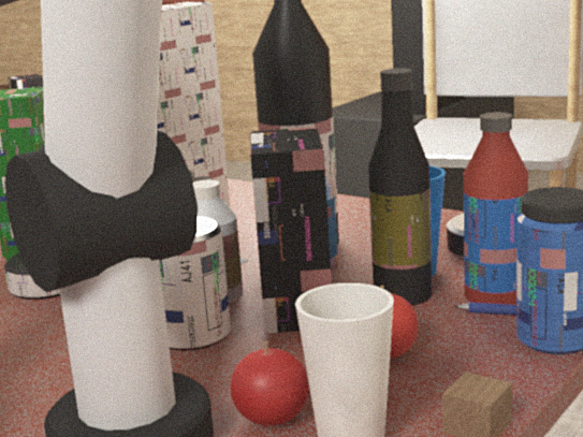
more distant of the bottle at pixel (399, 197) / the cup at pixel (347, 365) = The bottle
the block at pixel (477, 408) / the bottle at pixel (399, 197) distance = 273 mm
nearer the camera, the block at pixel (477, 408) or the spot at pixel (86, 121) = The spot at pixel (86, 121)
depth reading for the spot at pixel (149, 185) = 624 mm
